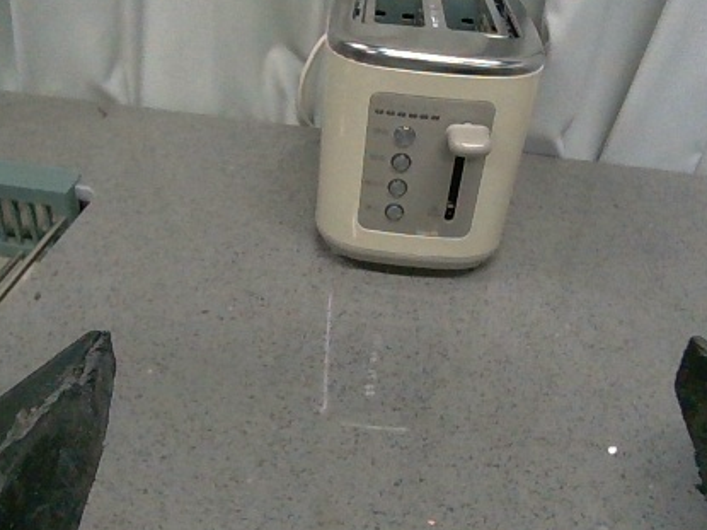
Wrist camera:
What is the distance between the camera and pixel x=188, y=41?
713 mm
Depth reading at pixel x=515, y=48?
453 mm
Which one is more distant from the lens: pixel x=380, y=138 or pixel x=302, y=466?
pixel x=380, y=138
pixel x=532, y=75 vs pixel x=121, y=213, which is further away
pixel x=121, y=213
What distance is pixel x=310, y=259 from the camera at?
547 mm
